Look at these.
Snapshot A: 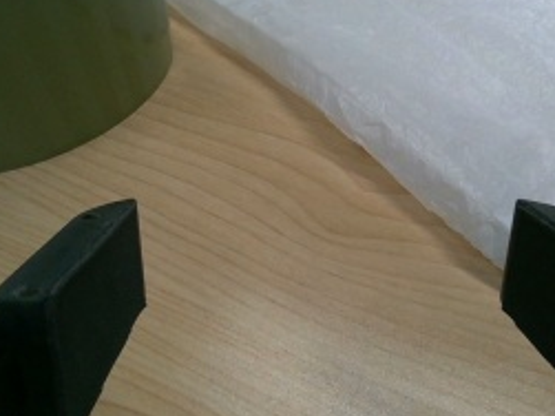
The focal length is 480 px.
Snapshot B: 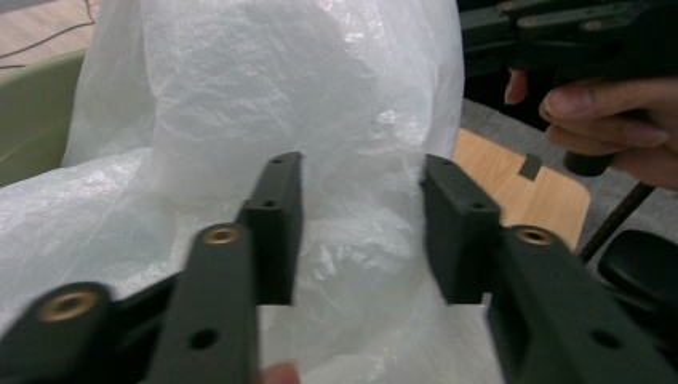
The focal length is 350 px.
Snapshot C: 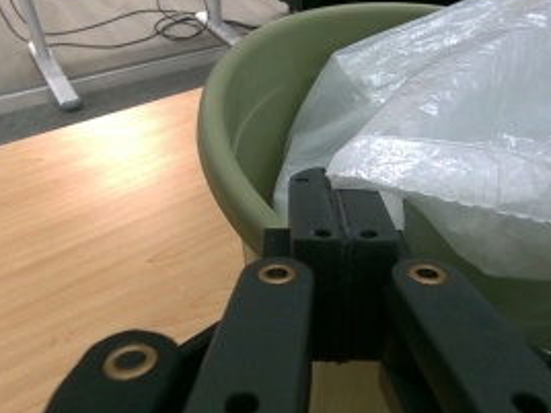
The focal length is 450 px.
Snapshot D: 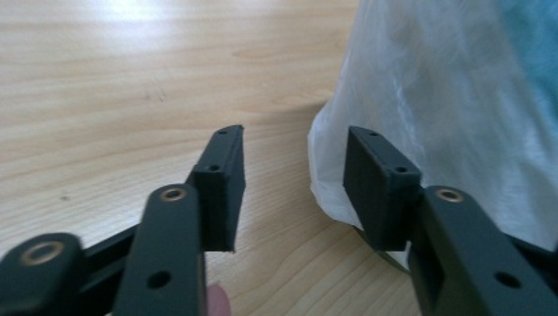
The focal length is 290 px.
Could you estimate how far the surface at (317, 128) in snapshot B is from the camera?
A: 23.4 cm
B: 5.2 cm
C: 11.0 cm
C

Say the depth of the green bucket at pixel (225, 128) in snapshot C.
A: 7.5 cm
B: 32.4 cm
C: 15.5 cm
C

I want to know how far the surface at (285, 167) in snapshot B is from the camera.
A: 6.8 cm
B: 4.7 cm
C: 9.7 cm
C

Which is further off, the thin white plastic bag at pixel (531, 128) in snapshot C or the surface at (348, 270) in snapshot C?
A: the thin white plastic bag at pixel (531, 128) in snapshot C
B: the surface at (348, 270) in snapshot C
A

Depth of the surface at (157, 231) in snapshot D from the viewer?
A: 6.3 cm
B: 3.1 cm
A

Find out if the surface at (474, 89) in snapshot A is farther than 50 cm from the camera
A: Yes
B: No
B

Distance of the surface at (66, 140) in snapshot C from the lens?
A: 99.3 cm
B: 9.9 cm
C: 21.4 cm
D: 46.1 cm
D

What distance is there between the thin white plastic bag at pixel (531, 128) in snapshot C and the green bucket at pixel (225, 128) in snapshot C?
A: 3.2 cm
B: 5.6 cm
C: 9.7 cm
C

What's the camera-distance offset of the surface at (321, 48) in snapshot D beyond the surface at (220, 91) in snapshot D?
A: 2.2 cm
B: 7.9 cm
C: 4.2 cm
B

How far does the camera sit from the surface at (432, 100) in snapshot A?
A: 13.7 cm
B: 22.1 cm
B

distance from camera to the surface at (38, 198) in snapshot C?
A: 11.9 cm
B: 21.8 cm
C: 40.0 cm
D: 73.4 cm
C

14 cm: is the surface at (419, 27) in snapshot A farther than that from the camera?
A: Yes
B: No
A

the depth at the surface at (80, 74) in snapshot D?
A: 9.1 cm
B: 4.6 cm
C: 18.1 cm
C

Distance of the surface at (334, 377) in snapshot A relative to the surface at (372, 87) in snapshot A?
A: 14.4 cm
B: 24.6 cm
A

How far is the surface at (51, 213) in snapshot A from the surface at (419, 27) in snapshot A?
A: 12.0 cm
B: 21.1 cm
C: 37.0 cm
B

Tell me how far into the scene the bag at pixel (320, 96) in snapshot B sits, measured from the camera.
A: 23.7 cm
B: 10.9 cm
B

